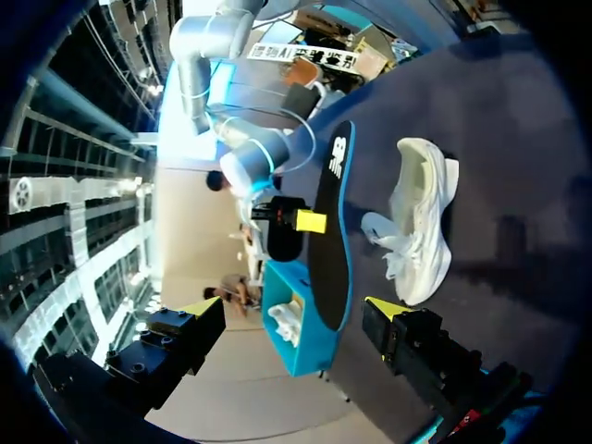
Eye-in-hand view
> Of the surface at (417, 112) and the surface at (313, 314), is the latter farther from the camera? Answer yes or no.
Yes.
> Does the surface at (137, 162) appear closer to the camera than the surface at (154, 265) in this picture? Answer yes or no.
Yes.
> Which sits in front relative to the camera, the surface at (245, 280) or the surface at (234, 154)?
surface at (234, 154)
